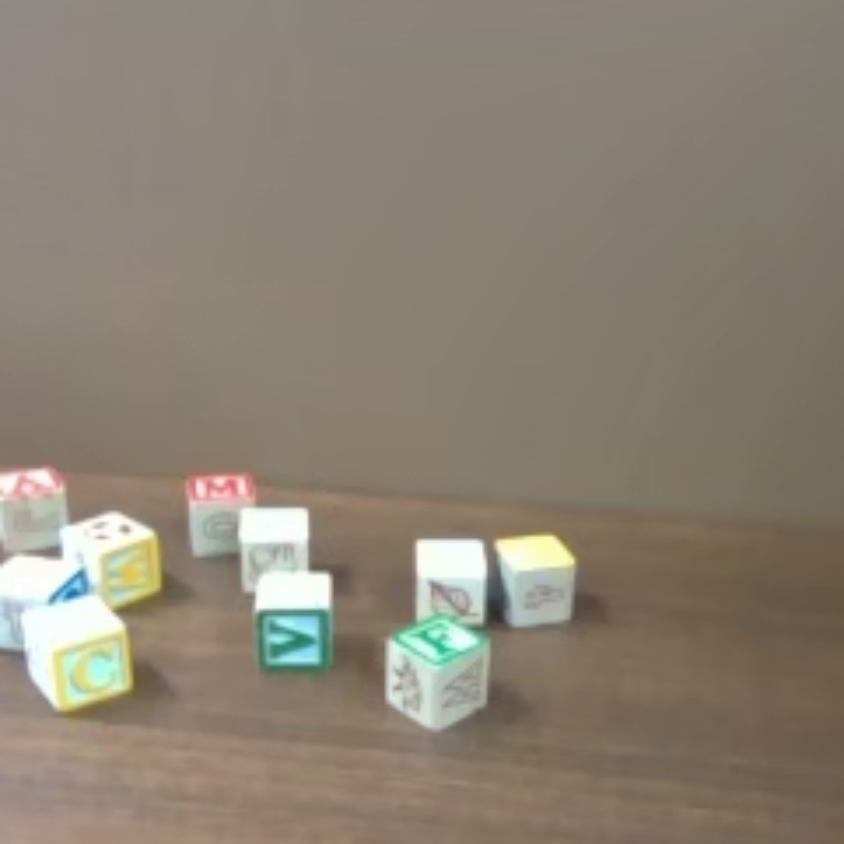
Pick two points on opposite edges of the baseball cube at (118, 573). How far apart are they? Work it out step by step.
Real span ≈ 4.1 cm
Edges: (102, 518), (128, 605)
Span in pixels = √((128 − 102)² + (605 − 518)²) = 91 px
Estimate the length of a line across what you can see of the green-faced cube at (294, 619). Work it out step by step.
Real span ≈ 3.9 cm
Edges: (294, 572), (294, 667)
Span in pixels = 667 − 572 = 95 px
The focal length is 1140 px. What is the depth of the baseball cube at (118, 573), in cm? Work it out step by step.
Distance = focal length × real span ÷ span in pixels = 1140 × 4.1 ÷ 91 = 51.4 cm
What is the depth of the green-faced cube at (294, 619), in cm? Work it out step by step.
Distance = focal length × real span ÷ span in pixels = 1140 × 3.9 ÷ 95 = 46.8 cm
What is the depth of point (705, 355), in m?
0.606
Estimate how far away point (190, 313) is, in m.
0.600
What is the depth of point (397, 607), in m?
0.522
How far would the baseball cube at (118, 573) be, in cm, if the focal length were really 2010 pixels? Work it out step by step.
Distance = focal length × real span ÷ span in pixels = 2010 × 4.1 ÷ 91 = 90.6 cm
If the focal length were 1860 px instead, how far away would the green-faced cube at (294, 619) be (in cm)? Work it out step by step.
Distance = focal length × real span ÷ span in pixels = 1860 × 3.9 ÷ 95 = 76.4 cm
